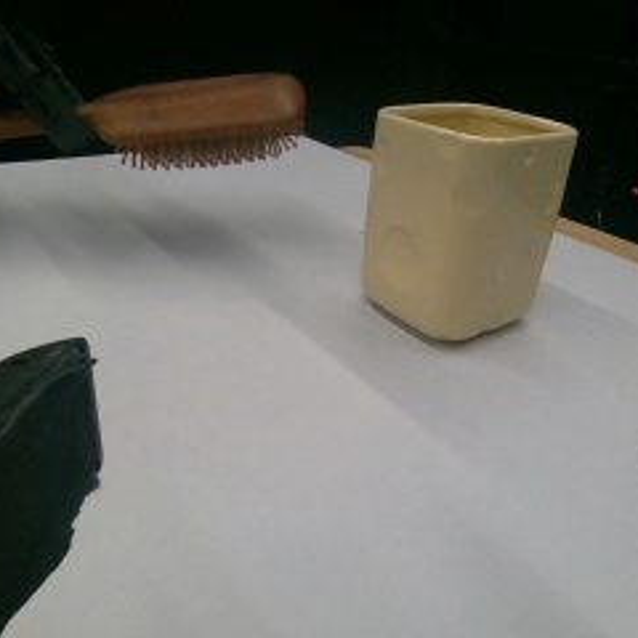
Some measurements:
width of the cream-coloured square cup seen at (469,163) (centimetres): 10
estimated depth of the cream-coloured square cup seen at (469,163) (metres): 0.26
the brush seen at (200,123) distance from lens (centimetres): 35
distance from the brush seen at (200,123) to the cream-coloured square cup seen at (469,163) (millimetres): 178
